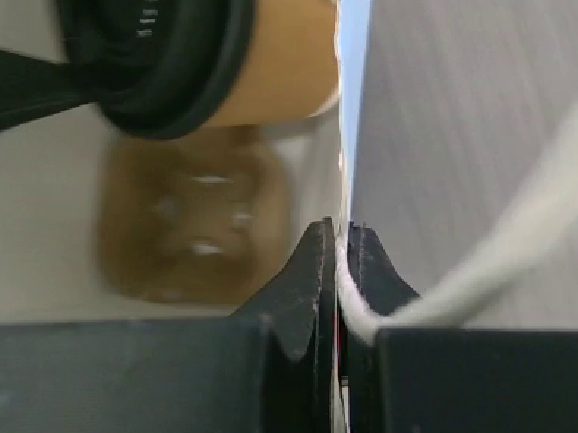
Which would the camera see as farther away: the spot at (190, 88) or the spot at (542, 154)?
Answer:
The spot at (542, 154)
Which would the camera see as farther away: the spot at (34, 87) or the spot at (388, 129)?
Answer:
The spot at (388, 129)
Which would the camera see as farther away: the spot at (433, 122) or the spot at (147, 138)?
Answer:
The spot at (433, 122)
How far is the spot at (34, 65) from me, looking through this camera? (Unit: inches) No need to be exact. Say it as you would aloud.
Answer:
Eight inches
What is the distance between the spot at (388, 129) and the spot at (190, 88), measured point to point? (Unit: inches) No need to be exact. Say it as you would aloud.
Answer:
Nine inches
In the actual world, the spot at (433, 122) is how far from the spot at (34, 87)? (Unit: inches) No need to be exact. Say it as you would aloud.
Answer:
Eleven inches
The spot at (34, 65) is how far from the spot at (542, 154)? (Unit: inches) No need to be exact. Say it as you would aloud.
Answer:
Thirteen inches
